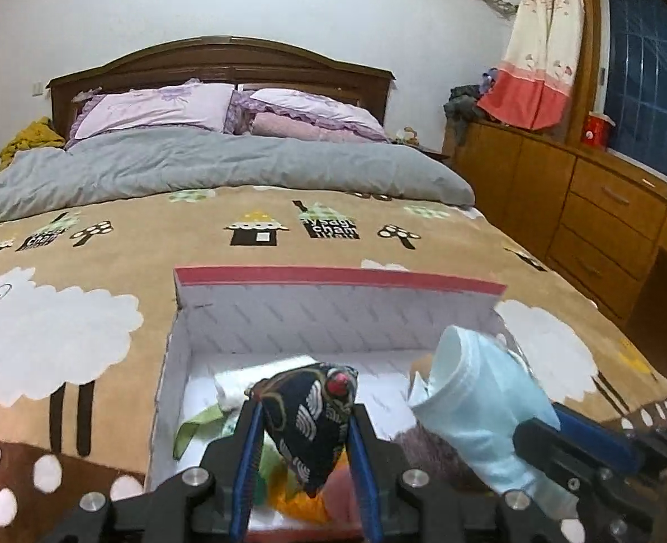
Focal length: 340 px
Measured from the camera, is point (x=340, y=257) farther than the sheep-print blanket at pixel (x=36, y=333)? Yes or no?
Yes

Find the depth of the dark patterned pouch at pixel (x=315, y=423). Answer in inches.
Approx. 3.8 inches

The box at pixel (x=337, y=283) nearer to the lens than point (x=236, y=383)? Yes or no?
No

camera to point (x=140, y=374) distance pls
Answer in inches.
Approx. 9.9 inches

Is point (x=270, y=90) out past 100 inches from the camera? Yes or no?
No

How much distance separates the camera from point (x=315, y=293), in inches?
Approx. 10.2 inches

